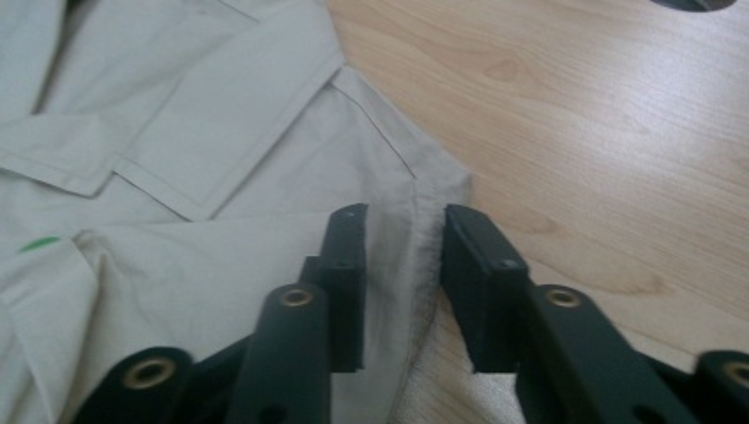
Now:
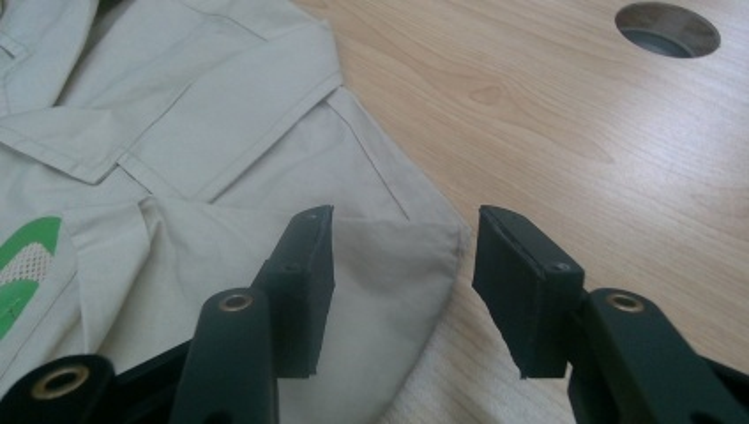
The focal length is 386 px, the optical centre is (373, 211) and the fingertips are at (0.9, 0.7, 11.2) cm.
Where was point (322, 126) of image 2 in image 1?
[331, 110]
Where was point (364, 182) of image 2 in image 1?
[385, 167]
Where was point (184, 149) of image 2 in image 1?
[186, 149]
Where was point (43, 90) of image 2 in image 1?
[19, 98]
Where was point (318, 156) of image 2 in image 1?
[332, 143]
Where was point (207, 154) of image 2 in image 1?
[212, 152]
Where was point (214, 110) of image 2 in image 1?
[212, 102]
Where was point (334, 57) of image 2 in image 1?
[333, 34]
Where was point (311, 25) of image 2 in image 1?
[304, 1]
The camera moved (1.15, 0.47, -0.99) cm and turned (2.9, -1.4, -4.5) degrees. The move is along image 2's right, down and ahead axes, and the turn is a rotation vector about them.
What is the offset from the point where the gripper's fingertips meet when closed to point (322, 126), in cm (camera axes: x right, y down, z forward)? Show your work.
In image 1: (331, 110)
Lens distortion: small
Corrected for the turn = (331, 110) rotated by (-2.9, 1.4, 4.5) degrees = (348, 128)
Parallax in x = 348 - 322 = 26 px
Pixels from centre = 348 - 373 = -25 px
Depth = (focal length · move right - pixels from centre · move ahead) / parallax = (386 · 1.15 - (-25) · (-0.99)) / 26 = (443.9 - 24.75) / 26 = 419.15 / 26 = 16.1 cm
Right of the camera = (x - centre x) · depth / focal length = (322 - 373) · 16.1 / 386 = -2.1 cm
Down from the camera = (y - centre y) · depth / focal length = (126 - 211) · 16.1 / 386 = -3.5 cm
Offset = (right, down, depth) - fingertips = (-2.1, -3.5, 16.1) - (0.9, 0.7, 11.2) = (-3.0, -4.2, 4.9) cm
Between the fingers? no
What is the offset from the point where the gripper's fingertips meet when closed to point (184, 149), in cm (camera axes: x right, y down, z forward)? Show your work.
In image 1: (186, 149)
Lens distortion: small
Corrected for the turn = (186, 149) rotated by (-2.9, 1.4, 4.5) degrees = (203, 156)
Parallax in x = 203 - 184 = 19 px
Pixels from centre = 203 - 373 = -170 px
Depth = (focal length · move right - pixels from centre · move ahead) / parallax = (386 · 1.15 - (-170) · (-0.99)) / 19 = (443.9 - 168.3) / 19 = 275.6 / 19 = 14.5 cm
Right of the camera = (x - centre x) · depth / focal length = (184 - 373) · 14.5 / 386 = -7.1 cm
Down from the camera = (y - centre y) · depth / focal length = (149 - 211) · 14.5 / 386 = -2.3 cm
Offset = (right, down, depth) - fingertips = (-7.1, -2.3, 14.5) - (0.9, 0.7, 11.2) = (-8.0, -3.0, 3.3) cm
Between the fingers? no
